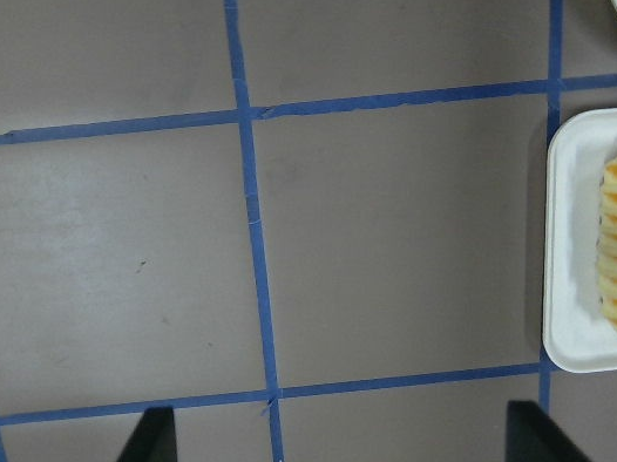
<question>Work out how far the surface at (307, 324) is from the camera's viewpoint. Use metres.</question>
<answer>0.461 m.</answer>
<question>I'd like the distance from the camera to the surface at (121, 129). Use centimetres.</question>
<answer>It's about 41.0 cm away.</answer>
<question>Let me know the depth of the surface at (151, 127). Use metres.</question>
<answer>Estimated at 0.410 m.</answer>
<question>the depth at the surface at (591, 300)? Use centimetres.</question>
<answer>Maybe 46.3 cm.</answer>
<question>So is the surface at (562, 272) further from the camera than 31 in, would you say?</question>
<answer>no</answer>
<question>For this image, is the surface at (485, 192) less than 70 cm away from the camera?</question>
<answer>yes</answer>
